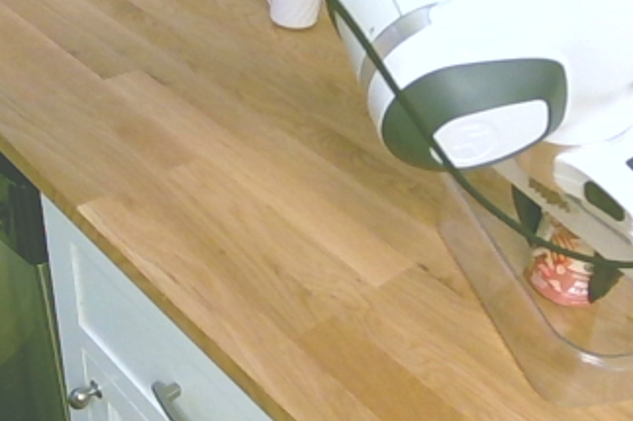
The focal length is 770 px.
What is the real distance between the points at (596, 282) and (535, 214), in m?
0.074
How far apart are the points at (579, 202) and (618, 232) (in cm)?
3.6
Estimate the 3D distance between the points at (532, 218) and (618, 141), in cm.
17.3
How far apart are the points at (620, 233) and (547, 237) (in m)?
0.156
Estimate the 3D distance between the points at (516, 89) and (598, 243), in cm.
19.8
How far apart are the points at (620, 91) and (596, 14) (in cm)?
6.5
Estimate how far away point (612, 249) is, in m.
0.550
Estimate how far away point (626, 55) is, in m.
0.431
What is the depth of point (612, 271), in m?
0.591
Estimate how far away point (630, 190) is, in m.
0.479
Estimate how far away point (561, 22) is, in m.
0.411
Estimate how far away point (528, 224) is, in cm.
66.5
